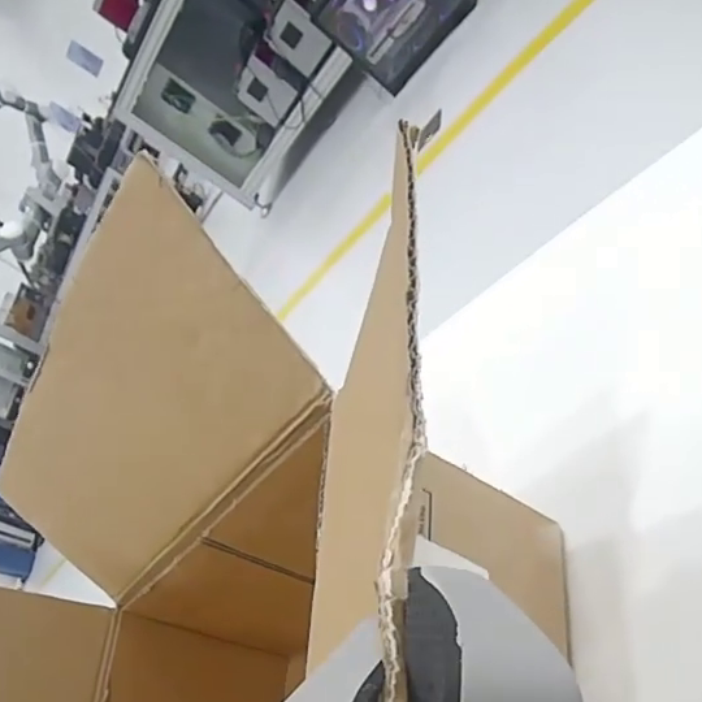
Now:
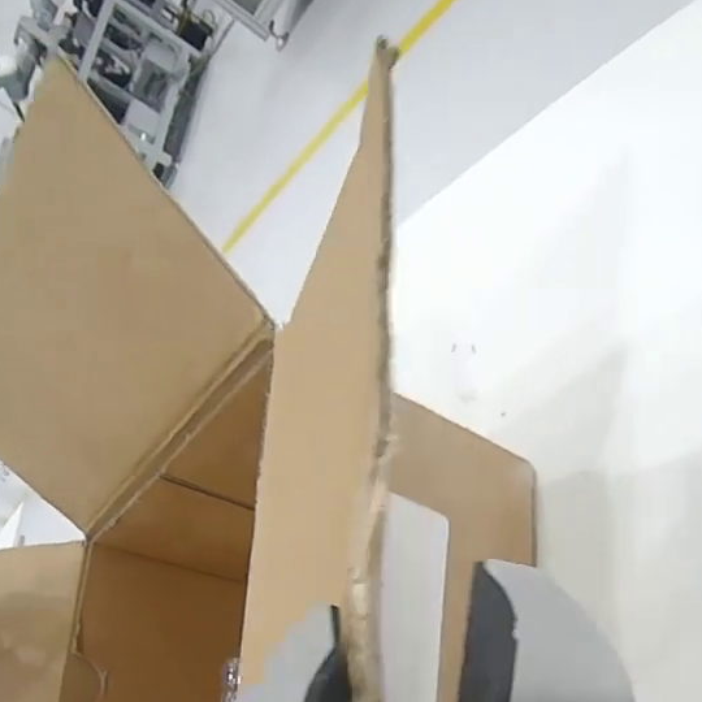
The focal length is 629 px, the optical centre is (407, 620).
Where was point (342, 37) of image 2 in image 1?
[320, 208]
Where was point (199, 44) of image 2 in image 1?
[191, 211]
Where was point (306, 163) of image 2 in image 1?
[291, 310]
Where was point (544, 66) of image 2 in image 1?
[504, 224]
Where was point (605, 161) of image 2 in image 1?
[574, 305]
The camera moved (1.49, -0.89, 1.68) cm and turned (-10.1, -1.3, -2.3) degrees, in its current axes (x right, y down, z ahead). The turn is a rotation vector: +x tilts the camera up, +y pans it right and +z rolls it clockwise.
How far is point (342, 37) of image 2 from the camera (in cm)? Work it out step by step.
Match in image 1: (320, 208)
Lens distortion: too large to triangulate
Estimated depth ~ 232.4 cm
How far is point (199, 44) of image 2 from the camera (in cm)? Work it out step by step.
Match in image 1: (191, 211)
Lens distortion: too large to triangulate
Estimated depth ~ 421.7 cm
